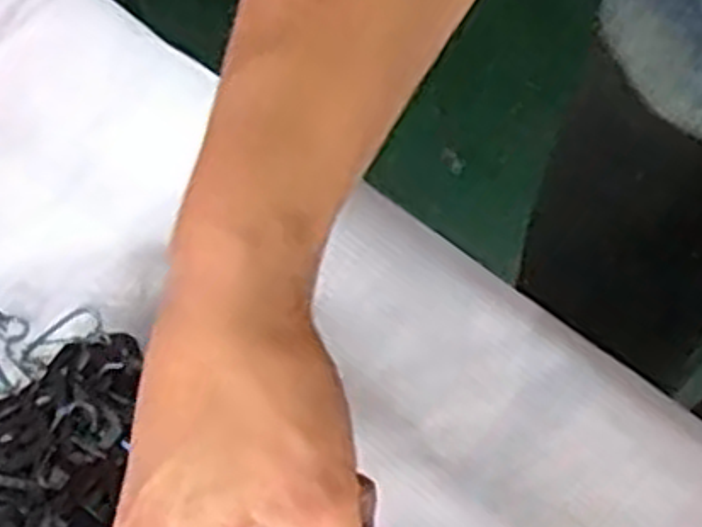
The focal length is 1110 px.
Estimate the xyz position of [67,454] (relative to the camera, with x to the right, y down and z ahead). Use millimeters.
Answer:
(-113, 76, 428)

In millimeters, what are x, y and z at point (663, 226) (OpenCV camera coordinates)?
(186, -21, 698)

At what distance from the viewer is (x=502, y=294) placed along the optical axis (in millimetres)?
487

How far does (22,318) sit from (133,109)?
11.7 cm

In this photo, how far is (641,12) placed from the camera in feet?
1.825

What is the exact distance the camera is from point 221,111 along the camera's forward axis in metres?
0.281

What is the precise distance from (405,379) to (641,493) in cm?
10.3

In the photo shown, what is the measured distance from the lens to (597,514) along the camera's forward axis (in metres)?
0.444

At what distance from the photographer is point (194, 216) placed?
0.271m

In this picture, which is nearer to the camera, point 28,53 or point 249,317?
point 249,317

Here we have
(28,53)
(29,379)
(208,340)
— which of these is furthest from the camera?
(28,53)

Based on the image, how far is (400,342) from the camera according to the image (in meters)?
0.466

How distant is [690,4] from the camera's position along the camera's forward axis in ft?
1.694

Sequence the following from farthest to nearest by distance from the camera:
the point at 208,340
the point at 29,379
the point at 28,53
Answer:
the point at 28,53 > the point at 29,379 > the point at 208,340

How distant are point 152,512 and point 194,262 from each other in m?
0.060

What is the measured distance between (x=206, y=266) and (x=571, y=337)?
260mm

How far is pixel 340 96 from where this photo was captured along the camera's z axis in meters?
0.279

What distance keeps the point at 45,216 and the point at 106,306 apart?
55 millimetres

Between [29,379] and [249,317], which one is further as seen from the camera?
[29,379]

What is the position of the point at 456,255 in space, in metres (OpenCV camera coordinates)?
(0.045, -0.003, 0.489)

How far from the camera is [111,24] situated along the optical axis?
537 millimetres

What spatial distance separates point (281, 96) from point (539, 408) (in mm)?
236

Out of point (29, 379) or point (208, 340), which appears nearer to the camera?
point (208, 340)
